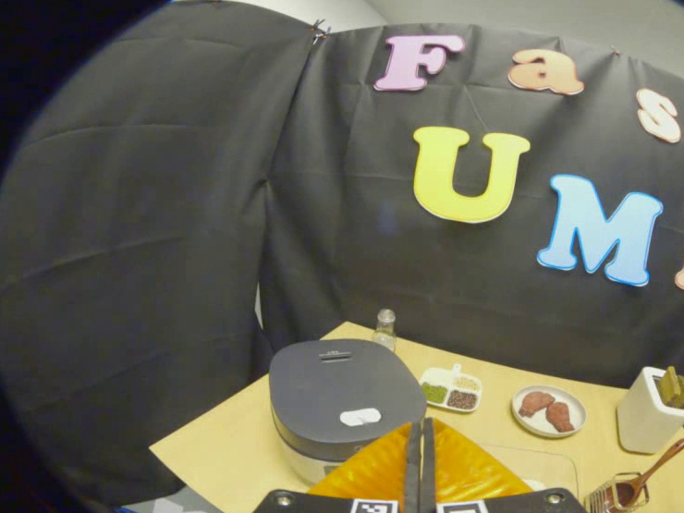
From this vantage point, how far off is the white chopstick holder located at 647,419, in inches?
10.8in
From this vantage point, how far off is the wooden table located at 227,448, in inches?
18.2in
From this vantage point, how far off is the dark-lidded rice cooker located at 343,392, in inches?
16.9in
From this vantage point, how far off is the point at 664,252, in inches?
19.2in
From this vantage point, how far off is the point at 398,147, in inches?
35.4in
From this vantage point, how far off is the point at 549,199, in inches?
26.9in
